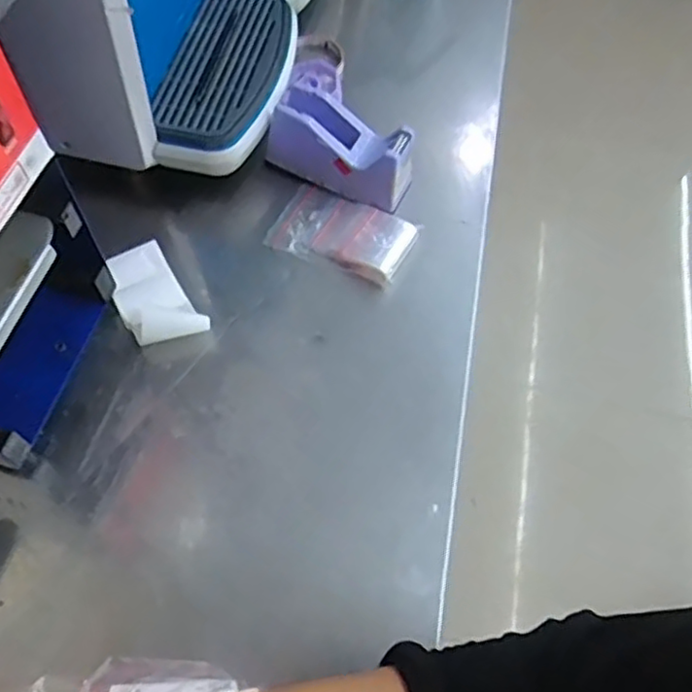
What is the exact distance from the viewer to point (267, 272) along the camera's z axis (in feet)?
2.312

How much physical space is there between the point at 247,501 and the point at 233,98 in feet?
1.354

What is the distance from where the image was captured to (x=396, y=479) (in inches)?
24.18

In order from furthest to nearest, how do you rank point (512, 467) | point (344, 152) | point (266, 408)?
1. point (512, 467)
2. point (344, 152)
3. point (266, 408)

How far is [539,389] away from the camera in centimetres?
178.5

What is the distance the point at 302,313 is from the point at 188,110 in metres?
0.243

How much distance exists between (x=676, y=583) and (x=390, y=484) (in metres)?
1.094

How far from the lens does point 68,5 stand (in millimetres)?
528

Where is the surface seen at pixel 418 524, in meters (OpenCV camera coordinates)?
(0.064, 0.159, 0.590)

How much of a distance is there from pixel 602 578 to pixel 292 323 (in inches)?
43.36

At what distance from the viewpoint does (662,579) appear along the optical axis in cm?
140.2

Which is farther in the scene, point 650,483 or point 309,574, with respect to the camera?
point 650,483

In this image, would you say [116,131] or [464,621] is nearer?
[116,131]

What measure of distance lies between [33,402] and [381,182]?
410 mm

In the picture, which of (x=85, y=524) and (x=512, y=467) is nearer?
(x=85, y=524)

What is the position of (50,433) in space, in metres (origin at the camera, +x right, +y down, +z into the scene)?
(-0.276, 0.082, 0.617)

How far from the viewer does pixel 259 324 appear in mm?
682

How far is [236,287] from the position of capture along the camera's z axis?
0.707 meters

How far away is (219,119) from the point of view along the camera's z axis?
2.239ft

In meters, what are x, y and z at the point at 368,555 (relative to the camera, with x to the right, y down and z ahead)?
(0.020, 0.182, 0.576)

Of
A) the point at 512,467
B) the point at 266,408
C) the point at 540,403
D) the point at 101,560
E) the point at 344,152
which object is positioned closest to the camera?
the point at 101,560

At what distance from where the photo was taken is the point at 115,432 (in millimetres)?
612

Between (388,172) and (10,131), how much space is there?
0.371 metres
